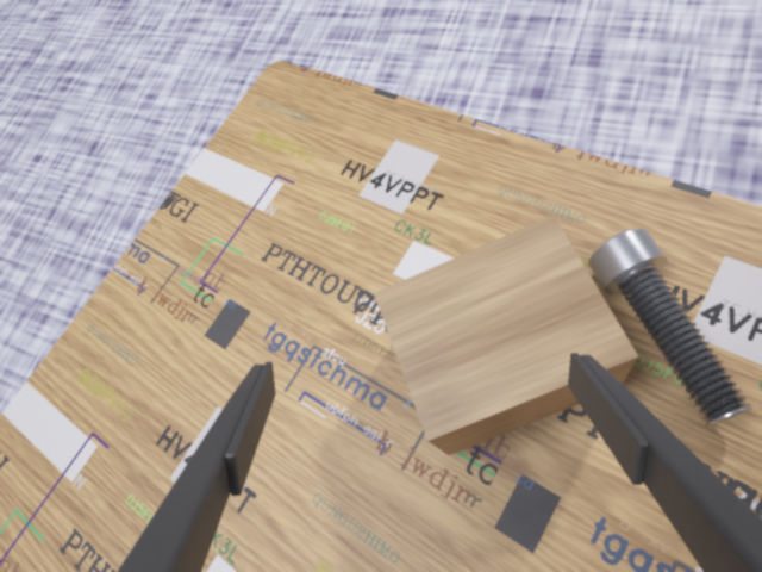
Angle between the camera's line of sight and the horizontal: 62 degrees
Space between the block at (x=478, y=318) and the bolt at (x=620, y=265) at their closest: 0.013 m
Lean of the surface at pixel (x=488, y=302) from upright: 90 degrees
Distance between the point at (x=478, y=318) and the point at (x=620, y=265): 0.075 m
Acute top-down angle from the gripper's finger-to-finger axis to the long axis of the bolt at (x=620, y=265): 72 degrees
